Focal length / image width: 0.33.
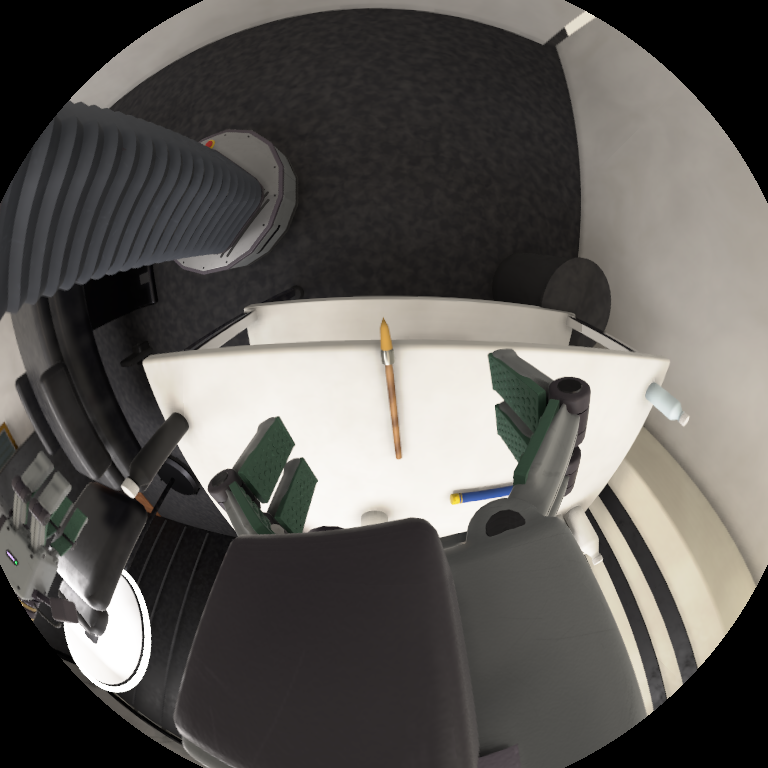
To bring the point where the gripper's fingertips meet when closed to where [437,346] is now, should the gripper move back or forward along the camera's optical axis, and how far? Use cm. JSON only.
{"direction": "forward", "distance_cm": 17.5}

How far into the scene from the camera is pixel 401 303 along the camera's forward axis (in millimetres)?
667

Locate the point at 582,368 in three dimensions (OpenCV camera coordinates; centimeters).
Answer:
(32.3, -2.5, 32.9)

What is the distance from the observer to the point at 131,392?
1.252m

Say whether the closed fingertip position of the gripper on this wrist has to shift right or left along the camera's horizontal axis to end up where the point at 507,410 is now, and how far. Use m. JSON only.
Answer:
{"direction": "right", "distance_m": 0.058}

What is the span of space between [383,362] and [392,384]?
33mm

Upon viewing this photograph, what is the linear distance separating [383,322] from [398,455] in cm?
20.5

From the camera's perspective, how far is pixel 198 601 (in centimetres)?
138.9

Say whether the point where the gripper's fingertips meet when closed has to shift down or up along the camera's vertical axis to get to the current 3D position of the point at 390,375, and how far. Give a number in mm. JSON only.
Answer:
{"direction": "up", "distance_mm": 33}

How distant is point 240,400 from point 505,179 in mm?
1311

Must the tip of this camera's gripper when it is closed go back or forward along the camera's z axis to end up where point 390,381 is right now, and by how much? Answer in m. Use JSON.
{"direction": "forward", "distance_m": 0.178}

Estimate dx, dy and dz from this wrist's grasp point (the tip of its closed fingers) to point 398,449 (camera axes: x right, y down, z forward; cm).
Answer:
(1.7, 7.5, 23.8)

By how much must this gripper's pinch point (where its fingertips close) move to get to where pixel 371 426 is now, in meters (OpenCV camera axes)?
(-0.022, 0.038, 0.227)

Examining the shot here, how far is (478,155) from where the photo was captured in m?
0.756

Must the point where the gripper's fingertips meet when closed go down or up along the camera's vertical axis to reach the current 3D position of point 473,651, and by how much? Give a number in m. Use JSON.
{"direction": "down", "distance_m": 0.016}

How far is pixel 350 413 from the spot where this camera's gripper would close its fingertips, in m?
0.221

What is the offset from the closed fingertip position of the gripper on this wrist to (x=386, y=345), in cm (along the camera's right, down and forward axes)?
(-0.2, -6.6, 15.3)

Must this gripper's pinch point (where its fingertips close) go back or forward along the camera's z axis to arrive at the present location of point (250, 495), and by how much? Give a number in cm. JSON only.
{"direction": "back", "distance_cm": 4.1}

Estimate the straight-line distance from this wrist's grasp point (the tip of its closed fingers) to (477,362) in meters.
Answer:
0.224

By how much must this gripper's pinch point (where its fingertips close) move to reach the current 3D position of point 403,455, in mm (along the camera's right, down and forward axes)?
(26, 90, 259)
